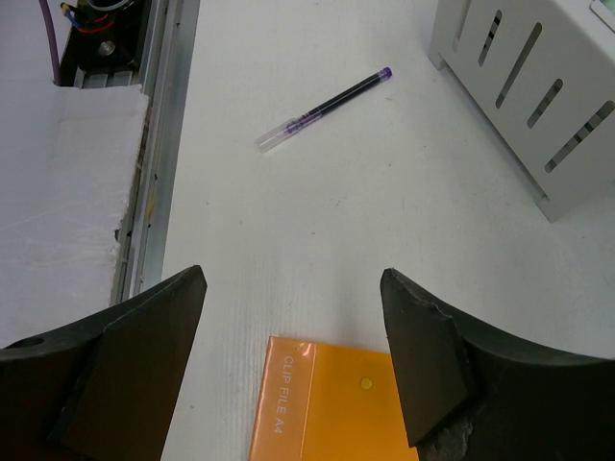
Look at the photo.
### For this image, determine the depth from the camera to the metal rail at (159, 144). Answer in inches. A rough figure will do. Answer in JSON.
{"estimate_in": 15}

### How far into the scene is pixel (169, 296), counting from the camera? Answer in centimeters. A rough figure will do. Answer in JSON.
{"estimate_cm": 11}

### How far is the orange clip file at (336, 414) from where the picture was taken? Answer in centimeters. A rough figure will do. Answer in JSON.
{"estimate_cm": 26}

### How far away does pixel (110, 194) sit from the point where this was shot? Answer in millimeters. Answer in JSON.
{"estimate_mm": 360}

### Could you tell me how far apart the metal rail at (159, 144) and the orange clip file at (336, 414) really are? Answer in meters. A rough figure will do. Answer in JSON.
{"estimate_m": 0.31}

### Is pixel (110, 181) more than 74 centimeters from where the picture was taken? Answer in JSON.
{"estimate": false}

